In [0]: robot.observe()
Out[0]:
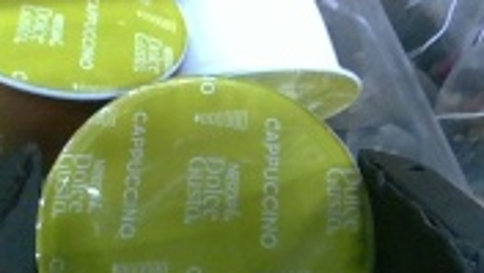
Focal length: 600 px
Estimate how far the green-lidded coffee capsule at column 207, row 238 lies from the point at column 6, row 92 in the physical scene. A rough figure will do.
45 mm

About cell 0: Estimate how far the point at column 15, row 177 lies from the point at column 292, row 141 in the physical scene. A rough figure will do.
42 mm

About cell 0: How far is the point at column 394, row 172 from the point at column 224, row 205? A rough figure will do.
26 mm

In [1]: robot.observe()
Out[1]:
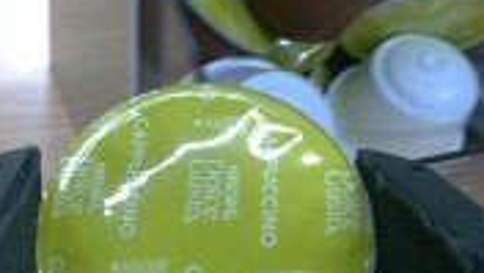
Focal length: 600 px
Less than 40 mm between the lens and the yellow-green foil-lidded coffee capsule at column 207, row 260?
No

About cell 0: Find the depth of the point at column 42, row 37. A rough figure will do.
106 mm

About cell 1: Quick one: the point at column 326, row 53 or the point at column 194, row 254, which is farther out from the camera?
The point at column 326, row 53

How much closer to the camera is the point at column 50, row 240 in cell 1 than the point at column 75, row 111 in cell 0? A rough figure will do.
21 mm

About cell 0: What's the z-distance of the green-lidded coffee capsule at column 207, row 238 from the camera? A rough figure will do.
84 mm

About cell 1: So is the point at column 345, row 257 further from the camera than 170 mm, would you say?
No

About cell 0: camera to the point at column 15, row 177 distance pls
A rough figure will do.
85 mm

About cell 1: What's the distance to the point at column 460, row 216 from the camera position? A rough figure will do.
83 mm

